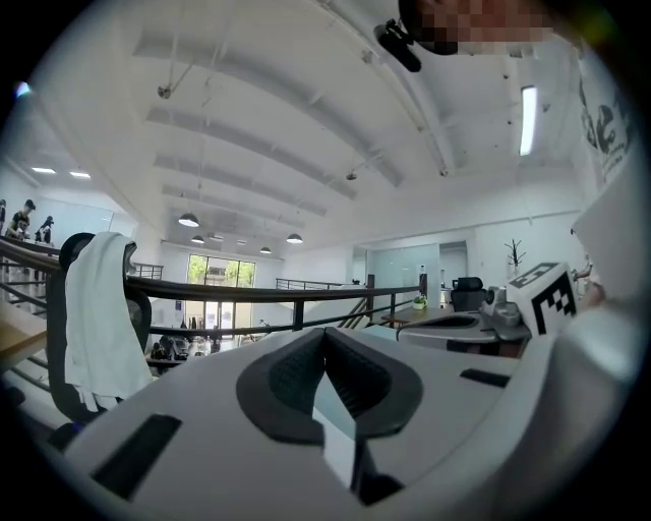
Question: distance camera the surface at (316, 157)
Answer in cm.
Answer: 319.0 centimetres.

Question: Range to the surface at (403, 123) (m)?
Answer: 1.995 metres.

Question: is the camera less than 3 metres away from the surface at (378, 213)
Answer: No.

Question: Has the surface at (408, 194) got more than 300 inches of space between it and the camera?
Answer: No.

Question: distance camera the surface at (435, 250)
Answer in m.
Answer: 4.286 metres.

